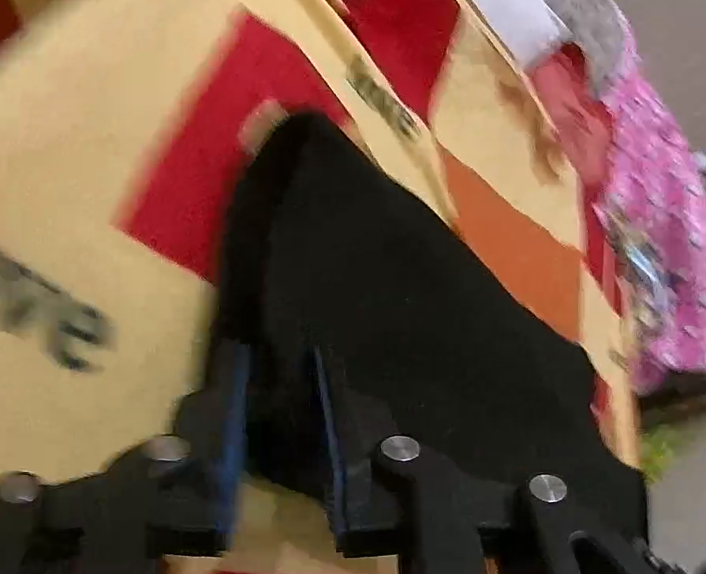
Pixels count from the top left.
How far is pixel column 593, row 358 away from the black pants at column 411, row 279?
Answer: 42.3 cm.
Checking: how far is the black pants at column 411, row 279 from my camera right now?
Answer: 19.8 cm.
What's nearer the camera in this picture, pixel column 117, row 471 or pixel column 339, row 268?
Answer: Pixel column 117, row 471.
